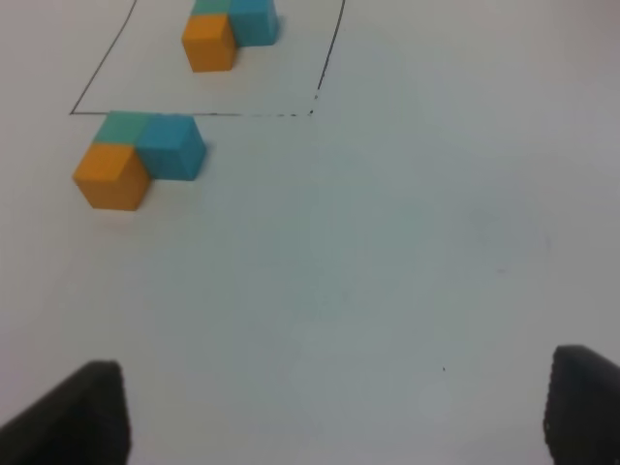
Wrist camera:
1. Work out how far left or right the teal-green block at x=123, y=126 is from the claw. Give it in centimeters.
Left 14.0 centimeters
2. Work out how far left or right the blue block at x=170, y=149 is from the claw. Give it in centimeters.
Left 9.9 centimeters
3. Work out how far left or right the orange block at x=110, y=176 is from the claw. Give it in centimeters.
Left 14.0 centimeters
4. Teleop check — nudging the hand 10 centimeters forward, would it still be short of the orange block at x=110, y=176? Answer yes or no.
Yes
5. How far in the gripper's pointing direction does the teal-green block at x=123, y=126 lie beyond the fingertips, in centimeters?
36.9 centimeters
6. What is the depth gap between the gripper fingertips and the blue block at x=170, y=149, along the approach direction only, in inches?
13.4 inches
